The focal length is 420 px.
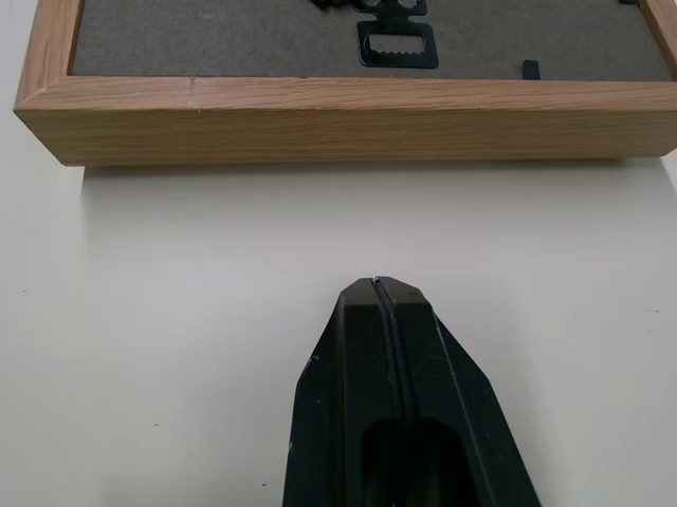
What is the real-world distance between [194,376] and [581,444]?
9.7 centimetres

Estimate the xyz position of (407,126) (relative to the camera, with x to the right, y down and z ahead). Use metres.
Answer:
(0.019, -0.033, 0.108)

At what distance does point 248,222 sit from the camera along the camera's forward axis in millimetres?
115

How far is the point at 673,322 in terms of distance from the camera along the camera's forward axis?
117mm

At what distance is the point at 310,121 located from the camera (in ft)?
0.34

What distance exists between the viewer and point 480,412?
2.36 inches

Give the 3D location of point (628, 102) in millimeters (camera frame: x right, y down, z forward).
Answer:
(83, -42, 116)

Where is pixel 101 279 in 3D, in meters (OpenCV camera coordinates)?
(-0.059, 0.007, 0.105)

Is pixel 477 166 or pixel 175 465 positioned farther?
pixel 477 166

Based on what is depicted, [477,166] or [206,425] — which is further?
[477,166]

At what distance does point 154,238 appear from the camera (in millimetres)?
110

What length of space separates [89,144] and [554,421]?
135 millimetres

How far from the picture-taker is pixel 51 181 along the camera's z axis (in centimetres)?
11.4

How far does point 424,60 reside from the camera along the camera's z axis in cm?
11.1

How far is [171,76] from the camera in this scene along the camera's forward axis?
0.10m

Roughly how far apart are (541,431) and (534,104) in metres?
0.09

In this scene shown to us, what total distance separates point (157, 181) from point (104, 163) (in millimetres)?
14

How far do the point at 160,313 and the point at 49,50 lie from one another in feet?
0.22

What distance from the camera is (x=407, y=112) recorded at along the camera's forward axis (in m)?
0.10

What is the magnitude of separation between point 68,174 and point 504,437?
122 mm
